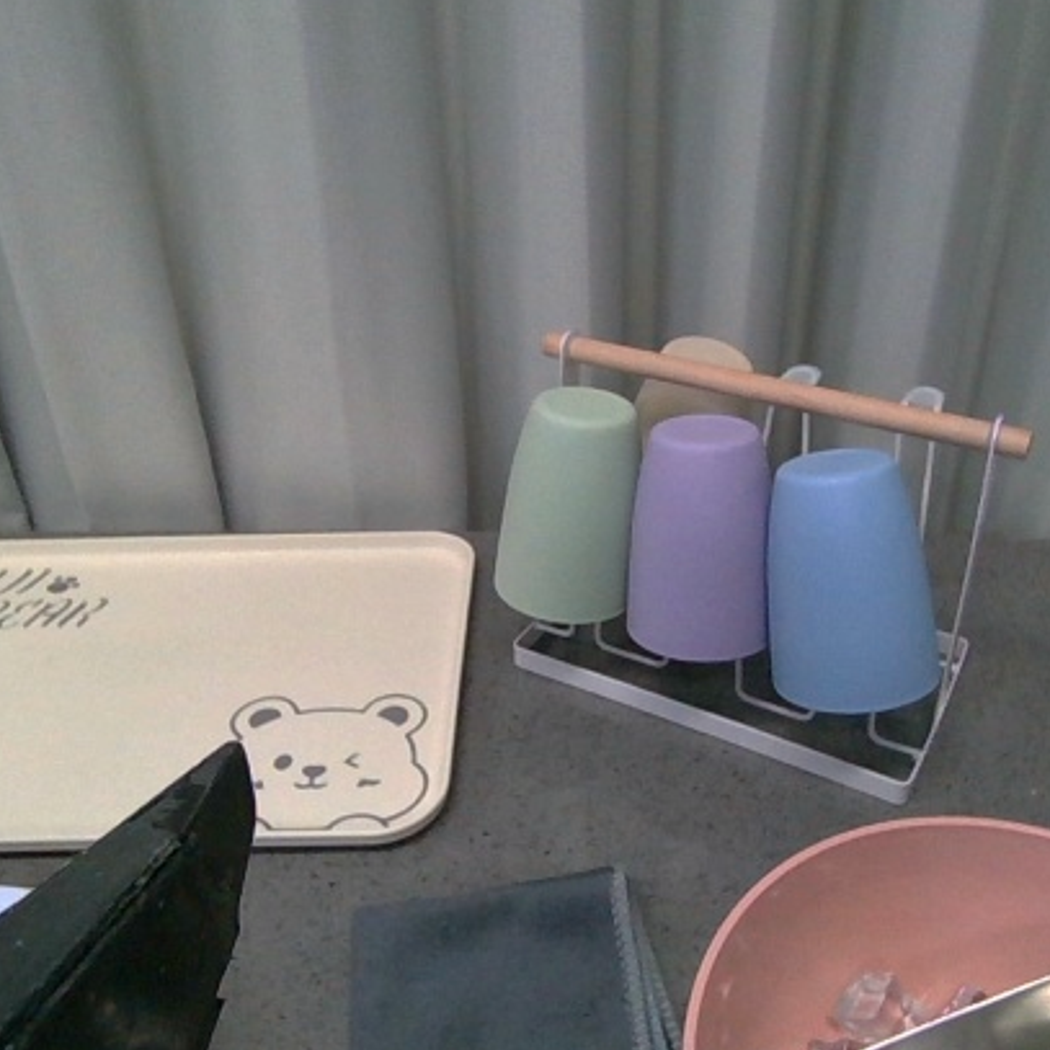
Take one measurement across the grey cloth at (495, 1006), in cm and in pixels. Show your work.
Actual span ≈ 12.4 cm
Edges: (352, 1006), (666, 1006)
Span in the image = 666 − 352 = 314 px
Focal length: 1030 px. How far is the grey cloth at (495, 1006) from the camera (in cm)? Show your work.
Depth = focal length × actual span ÷ span in the image = 1030 × 12.4 ÷ 314 = 40.7 cm
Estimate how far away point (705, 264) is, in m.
0.67
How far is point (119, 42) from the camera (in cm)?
58.5
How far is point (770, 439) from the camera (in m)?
0.53
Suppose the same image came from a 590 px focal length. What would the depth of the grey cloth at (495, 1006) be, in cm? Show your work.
Depth = focal length × actual span ÷ span in the image = 590 × 12.4 ÷ 314 = 23.3 cm
